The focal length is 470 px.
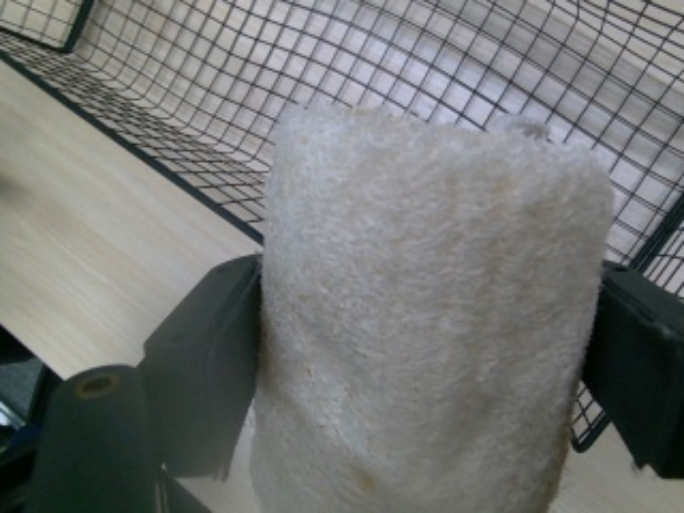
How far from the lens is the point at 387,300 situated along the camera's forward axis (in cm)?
6.7

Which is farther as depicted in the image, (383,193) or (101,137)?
(101,137)

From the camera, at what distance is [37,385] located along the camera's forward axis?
4.439ft

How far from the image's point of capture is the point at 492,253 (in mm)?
63

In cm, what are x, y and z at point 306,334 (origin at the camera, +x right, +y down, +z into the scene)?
(-0.5, 1.2, 7.5)

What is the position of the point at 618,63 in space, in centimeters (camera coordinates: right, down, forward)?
(12.7, -8.9, 20.3)

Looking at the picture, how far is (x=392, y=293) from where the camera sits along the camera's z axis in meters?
0.067

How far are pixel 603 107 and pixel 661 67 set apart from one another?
28mm

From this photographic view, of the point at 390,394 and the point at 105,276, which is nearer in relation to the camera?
the point at 390,394

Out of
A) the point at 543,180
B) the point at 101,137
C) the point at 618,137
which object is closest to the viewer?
the point at 543,180

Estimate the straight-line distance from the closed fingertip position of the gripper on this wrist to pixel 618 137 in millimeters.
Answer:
157

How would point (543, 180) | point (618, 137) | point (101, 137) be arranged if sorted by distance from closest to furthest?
point (543, 180) < point (618, 137) < point (101, 137)

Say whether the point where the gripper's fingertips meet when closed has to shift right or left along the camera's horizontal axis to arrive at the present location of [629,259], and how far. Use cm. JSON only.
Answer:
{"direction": "right", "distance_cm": 11.7}

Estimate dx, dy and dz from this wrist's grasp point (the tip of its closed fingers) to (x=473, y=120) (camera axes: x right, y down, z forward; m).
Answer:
(0.050, -0.074, 0.117)

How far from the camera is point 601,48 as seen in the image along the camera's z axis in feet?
0.672

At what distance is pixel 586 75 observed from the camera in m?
0.208

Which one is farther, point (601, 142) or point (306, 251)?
point (601, 142)

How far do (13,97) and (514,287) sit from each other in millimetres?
400

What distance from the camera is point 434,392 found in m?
0.069

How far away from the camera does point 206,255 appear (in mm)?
292

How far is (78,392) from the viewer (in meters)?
0.064

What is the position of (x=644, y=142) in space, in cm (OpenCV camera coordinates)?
(13.7, -5.2, 20.1)

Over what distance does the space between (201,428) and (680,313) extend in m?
0.076

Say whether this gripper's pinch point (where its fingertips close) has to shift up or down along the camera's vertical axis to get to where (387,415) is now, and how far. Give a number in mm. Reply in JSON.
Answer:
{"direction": "down", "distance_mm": 18}

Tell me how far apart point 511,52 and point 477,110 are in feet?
0.102

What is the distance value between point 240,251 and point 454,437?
228 mm
